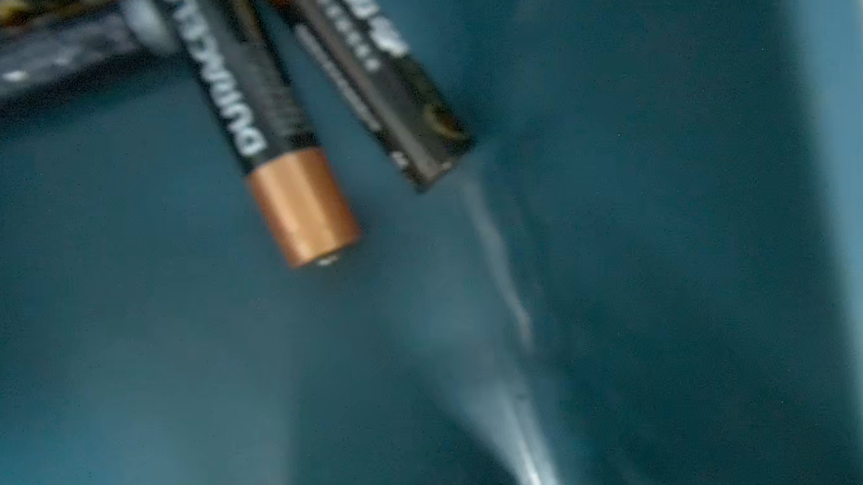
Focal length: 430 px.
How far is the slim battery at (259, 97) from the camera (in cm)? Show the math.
Real size ≈ 1.2 cm
Opposite edges: (217, 118), (289, 84)
Size in pixels = √((289 − 217)² + (118 − 84)²) = 80 px
Depth = focal length × real size ÷ size in pixels = 430 × 1.2 ÷ 80 = 6.5 cm
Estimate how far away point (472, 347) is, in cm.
8.9
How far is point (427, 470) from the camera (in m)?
0.091
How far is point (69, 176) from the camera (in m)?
0.076
